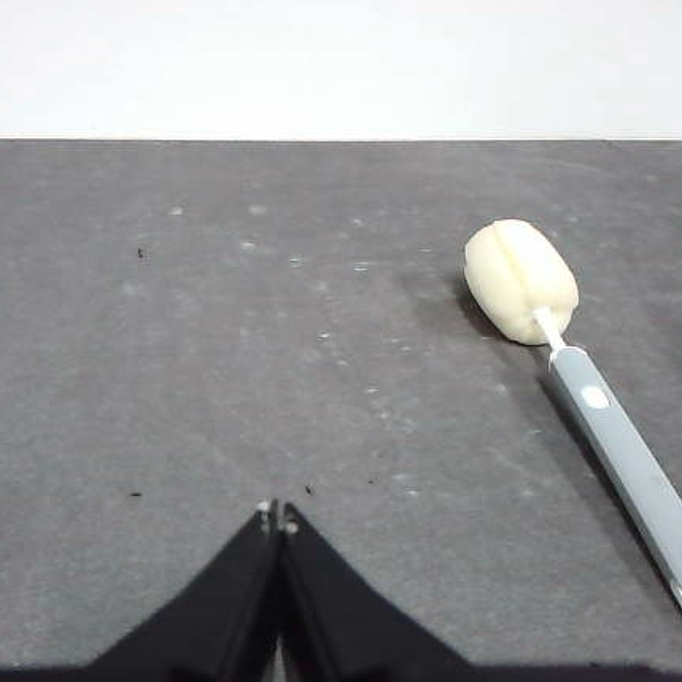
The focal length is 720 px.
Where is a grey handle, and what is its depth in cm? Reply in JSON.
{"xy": [676, 541], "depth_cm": 27.5}
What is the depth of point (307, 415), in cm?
35.7
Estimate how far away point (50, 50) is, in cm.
68.3
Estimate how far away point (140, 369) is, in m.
0.385
